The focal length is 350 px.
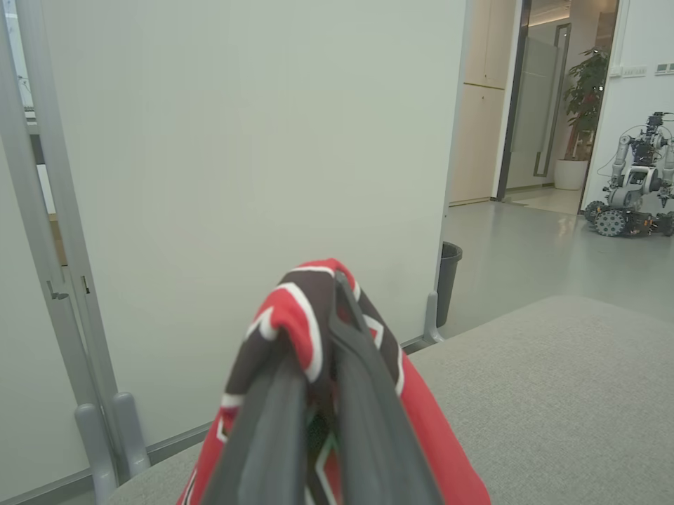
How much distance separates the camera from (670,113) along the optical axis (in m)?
2.734

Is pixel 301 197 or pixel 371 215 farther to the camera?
pixel 371 215

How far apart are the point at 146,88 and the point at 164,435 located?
2.434 feet

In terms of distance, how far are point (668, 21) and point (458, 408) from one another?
3879 millimetres

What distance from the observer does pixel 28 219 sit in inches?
20.27

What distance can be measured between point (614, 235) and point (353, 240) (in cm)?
287.5

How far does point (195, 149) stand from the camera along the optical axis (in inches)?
25.19

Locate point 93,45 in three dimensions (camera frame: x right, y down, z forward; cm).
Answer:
(-38.7, -33.2, 50.4)

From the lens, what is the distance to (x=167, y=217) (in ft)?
2.104

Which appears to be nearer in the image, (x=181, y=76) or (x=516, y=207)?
(x=181, y=76)

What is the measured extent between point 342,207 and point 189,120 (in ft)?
1.379

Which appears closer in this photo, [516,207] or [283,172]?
[283,172]

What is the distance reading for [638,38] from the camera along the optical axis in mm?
2919

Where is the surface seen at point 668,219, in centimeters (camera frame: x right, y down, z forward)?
(254.4, -25.7, 274.4)

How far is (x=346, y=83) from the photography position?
2.627 feet

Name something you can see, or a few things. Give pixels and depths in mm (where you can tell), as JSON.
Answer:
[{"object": "jersey", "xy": [289, 318]}, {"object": "grey seat", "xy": [598, 393], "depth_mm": 541}]

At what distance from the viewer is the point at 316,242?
34.32 inches

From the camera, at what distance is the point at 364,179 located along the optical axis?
90.9 cm
